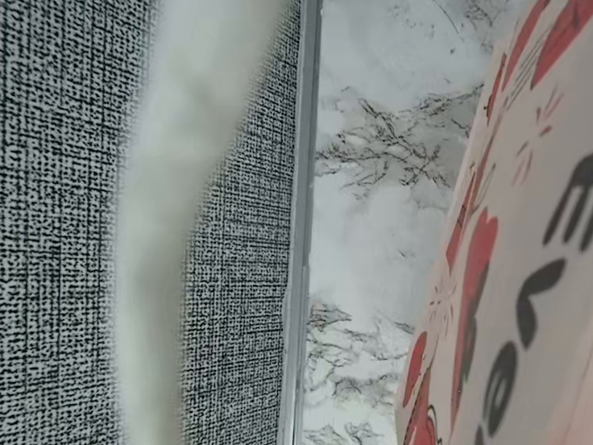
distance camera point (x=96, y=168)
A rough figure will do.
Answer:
~0.39 m
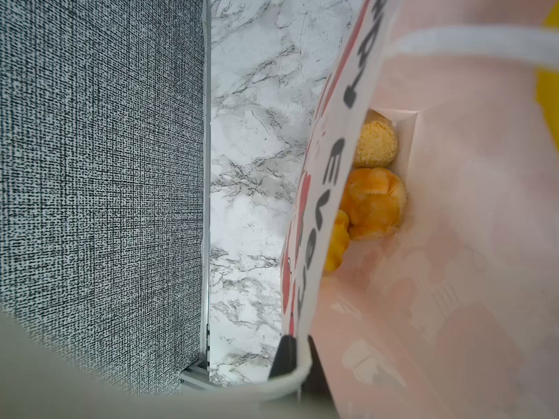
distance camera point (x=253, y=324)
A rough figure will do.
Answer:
~0.39 m
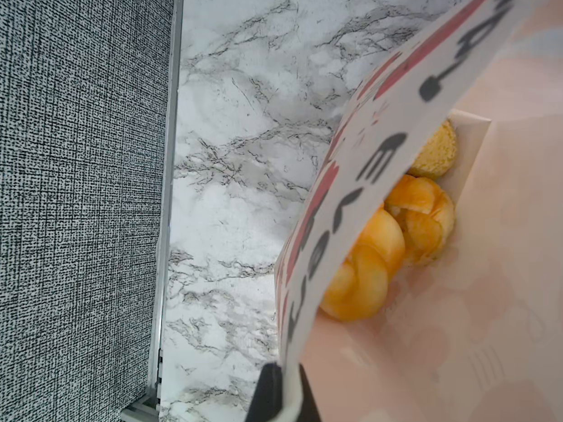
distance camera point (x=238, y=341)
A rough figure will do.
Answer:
~0.38 m
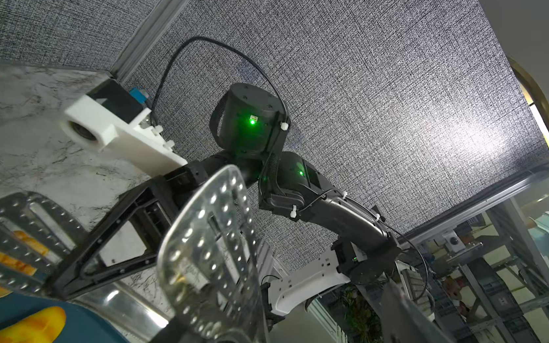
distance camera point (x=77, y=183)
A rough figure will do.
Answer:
~0.49 m
